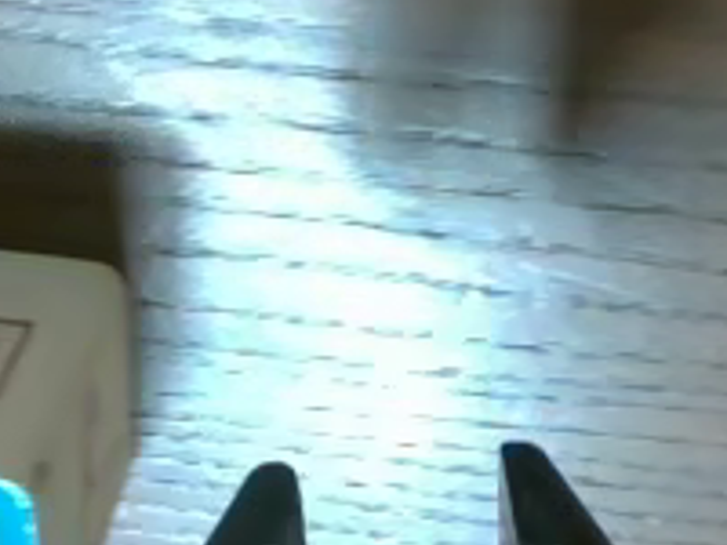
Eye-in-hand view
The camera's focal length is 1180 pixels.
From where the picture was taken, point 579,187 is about 112 mm away.
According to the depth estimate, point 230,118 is 112 mm from the camera.
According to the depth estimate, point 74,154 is 116 mm from the camera.
